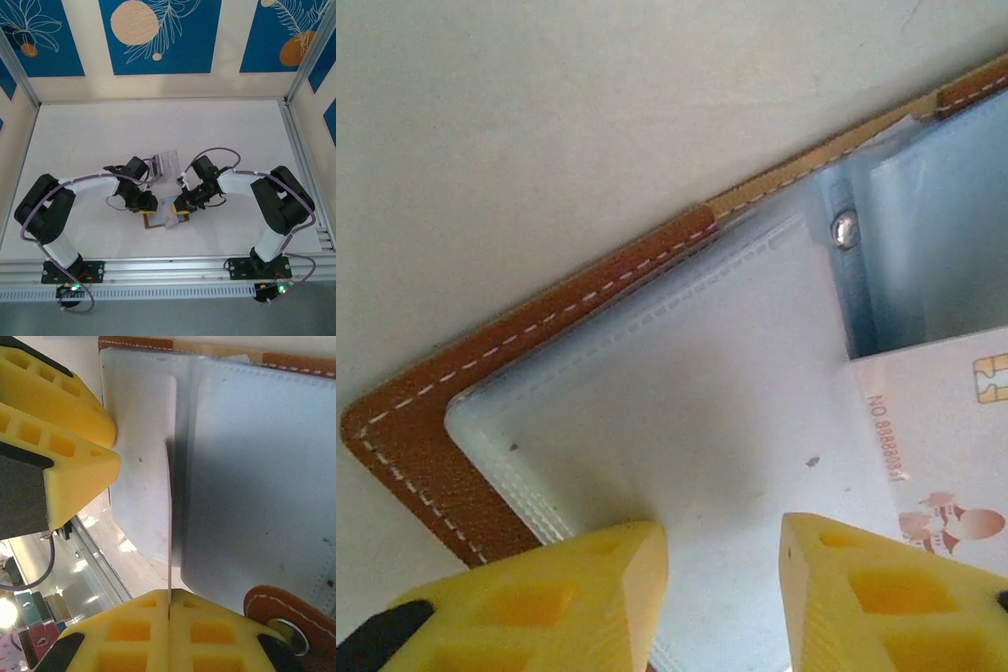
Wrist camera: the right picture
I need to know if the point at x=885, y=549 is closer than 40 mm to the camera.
no
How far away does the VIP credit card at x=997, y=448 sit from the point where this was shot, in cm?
~10.0 cm
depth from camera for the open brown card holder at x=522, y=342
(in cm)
~7.7 cm
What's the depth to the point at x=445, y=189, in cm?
~6.7 cm
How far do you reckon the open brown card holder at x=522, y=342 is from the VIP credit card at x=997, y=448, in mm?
~88 mm
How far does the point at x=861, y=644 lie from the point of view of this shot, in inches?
~2.1 in
